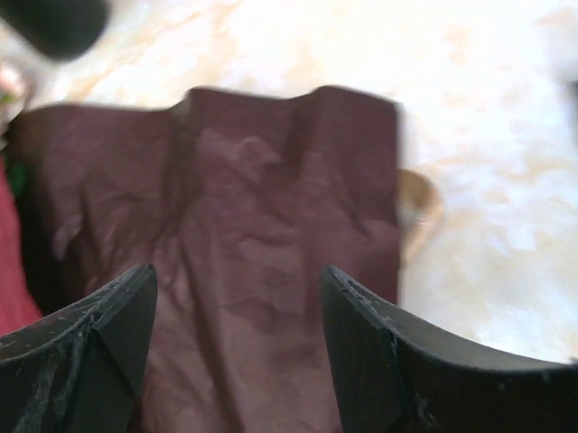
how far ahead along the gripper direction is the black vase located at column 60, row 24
About 12.1 inches.
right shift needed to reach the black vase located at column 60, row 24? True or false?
false
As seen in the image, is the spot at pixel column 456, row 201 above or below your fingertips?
Above.
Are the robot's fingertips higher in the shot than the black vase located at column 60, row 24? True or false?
False.
